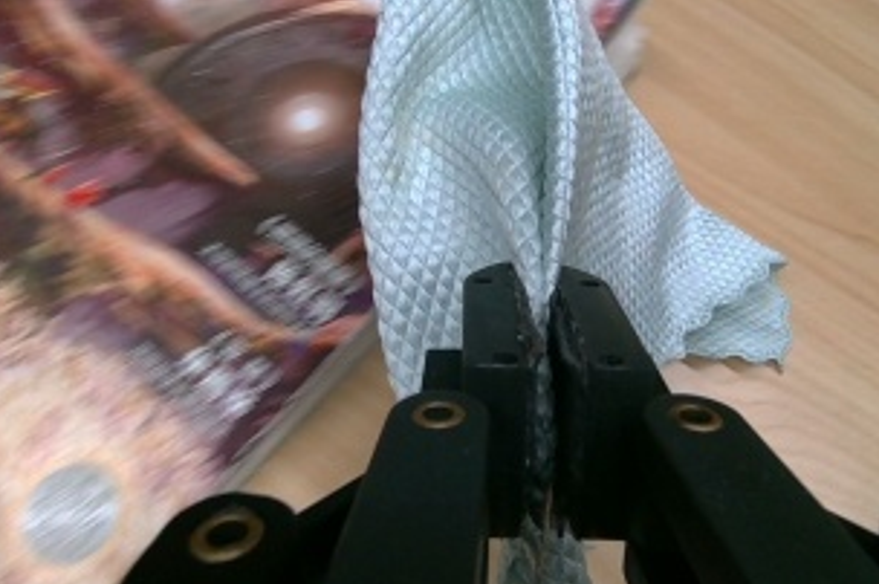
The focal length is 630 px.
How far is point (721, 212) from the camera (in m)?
0.214
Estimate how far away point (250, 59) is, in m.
0.211
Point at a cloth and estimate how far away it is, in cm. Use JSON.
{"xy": [519, 174], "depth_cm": 10.8}
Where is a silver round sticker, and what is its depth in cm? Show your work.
Location: (73, 507)
Edges: (33, 494), (111, 533)
Apparent span = √((111 − 33)² + (533 − 494)²) = 87 px
Real span ≈ 2.3 cm
Distance from the camera = focal length × real span / apparent span = 630 × 2.3 / 87 = 16.7 cm
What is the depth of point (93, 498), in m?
0.165
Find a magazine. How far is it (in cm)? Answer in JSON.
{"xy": [119, 302], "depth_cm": 17.9}
